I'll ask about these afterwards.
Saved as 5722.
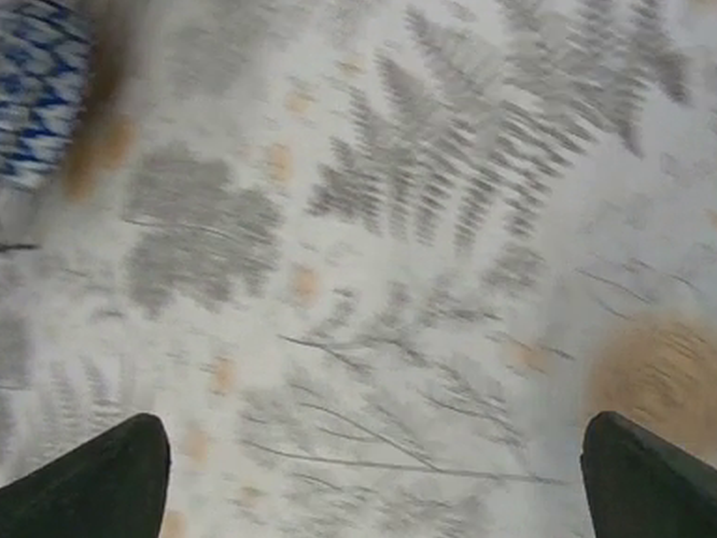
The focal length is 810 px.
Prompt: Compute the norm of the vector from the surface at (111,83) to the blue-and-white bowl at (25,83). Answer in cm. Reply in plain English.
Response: Around 6.2 centimetres, point to point.

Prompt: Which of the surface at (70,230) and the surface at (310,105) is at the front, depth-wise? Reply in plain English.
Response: The surface at (310,105), I think.

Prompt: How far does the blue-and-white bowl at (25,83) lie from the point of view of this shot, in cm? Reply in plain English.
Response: Depth: 41.5 centimetres.

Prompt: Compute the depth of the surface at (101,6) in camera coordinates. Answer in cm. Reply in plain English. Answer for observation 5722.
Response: I'd estimate 49.0 centimetres.

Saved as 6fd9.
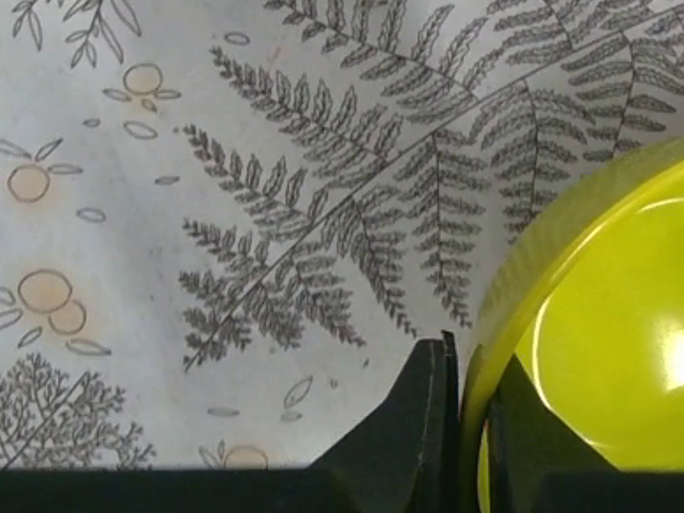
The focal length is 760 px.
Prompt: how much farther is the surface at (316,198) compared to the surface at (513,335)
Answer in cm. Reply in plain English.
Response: Estimated 7.0 centimetres.

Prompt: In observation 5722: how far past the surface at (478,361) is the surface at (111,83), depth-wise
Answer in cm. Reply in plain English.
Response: by 20.3 centimetres

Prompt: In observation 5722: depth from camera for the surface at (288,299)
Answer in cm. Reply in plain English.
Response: About 33.6 centimetres from the camera.

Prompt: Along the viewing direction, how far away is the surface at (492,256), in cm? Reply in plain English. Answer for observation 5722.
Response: The camera is 27.0 centimetres from the surface at (492,256).

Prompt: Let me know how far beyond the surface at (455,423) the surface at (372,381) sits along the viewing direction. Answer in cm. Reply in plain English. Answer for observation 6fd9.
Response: About 7.0 centimetres further away.

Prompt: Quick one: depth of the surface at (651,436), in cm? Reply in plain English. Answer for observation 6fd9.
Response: Roughly 16.6 centimetres.

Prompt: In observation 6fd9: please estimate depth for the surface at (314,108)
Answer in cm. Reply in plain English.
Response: Its depth is about 17.2 centimetres.

